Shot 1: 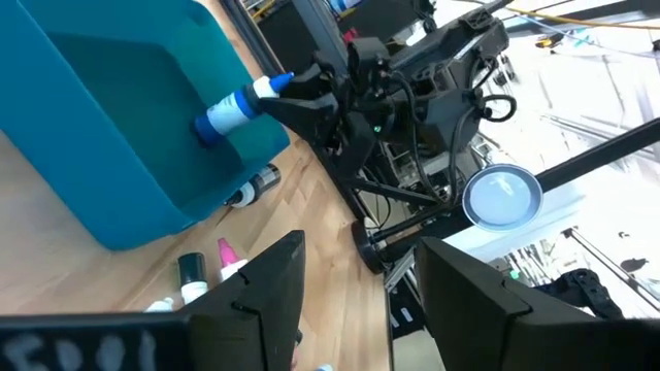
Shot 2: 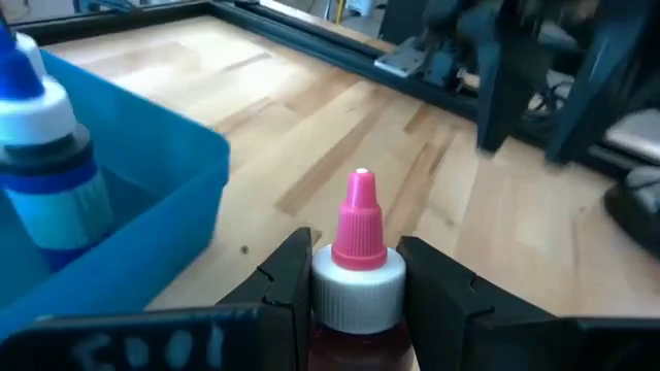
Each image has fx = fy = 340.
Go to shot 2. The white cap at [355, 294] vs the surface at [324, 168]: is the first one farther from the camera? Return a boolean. false
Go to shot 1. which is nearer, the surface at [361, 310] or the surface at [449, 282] surface at [449, 282]
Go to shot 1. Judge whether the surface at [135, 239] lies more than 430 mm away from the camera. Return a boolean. false
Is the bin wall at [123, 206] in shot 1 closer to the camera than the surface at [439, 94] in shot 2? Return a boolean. true
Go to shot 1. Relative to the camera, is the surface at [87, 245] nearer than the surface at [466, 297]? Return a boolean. false
